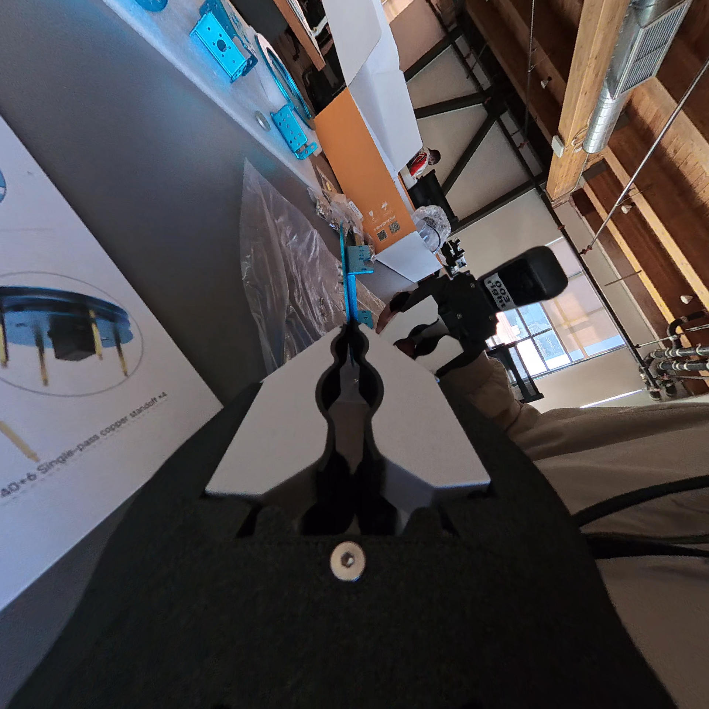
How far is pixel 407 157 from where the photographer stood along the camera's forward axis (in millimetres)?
796

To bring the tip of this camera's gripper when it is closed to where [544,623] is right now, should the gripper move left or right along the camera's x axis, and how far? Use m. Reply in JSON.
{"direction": "right", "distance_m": 0.028}

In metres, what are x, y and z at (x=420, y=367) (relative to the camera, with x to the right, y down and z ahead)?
(0.023, 0.005, 0.103)

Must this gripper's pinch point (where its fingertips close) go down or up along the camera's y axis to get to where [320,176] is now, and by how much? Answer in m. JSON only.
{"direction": "up", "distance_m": 0.259}

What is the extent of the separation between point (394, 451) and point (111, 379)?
0.106m

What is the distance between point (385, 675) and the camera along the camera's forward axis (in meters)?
0.039

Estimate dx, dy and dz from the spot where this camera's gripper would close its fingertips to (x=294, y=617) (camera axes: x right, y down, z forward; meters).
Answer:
(-0.009, 0.053, -0.109)

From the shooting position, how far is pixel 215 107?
26.0cm

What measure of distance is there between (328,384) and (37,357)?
9.2 cm

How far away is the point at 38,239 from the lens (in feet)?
0.352

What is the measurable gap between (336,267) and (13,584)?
0.313 metres

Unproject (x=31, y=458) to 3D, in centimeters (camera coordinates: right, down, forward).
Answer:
(-9.1, 3.0, 8.4)

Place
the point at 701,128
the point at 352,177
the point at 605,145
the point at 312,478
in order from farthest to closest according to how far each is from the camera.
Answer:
the point at 605,145, the point at 701,128, the point at 352,177, the point at 312,478

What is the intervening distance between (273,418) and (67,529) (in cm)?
6.8

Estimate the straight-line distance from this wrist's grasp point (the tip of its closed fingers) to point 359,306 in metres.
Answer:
0.221

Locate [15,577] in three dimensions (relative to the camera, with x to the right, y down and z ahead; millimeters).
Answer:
(-84, 55, 74)

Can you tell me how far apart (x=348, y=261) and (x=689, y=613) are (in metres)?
0.269

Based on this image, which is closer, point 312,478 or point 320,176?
point 312,478

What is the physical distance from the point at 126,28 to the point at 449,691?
0.349 m

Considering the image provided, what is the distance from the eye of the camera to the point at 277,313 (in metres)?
0.213

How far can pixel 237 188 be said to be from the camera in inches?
9.36

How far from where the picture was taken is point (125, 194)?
0.481 feet

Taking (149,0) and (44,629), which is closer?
(44,629)

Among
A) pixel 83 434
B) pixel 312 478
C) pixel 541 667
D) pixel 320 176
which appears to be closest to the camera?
pixel 541 667

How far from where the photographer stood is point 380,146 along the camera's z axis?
68.7 centimetres

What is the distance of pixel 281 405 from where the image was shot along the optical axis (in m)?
0.086

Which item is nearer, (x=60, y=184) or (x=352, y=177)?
(x=60, y=184)
